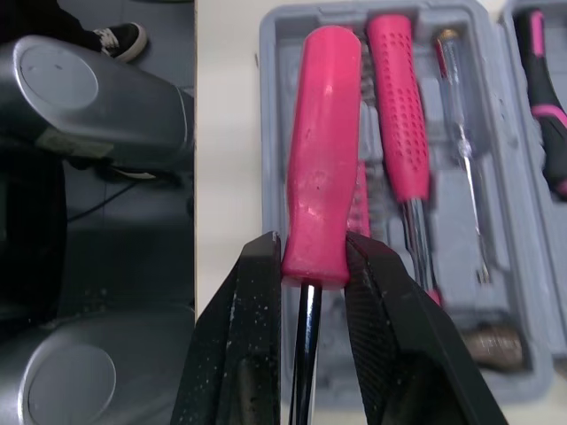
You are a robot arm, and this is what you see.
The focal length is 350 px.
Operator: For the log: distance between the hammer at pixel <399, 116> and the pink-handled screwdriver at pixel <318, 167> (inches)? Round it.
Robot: 4 inches
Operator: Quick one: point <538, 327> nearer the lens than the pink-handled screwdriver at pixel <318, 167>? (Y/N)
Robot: N
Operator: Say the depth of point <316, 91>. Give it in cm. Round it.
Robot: 10 centimeters
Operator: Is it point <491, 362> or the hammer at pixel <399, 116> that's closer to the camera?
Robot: point <491, 362>
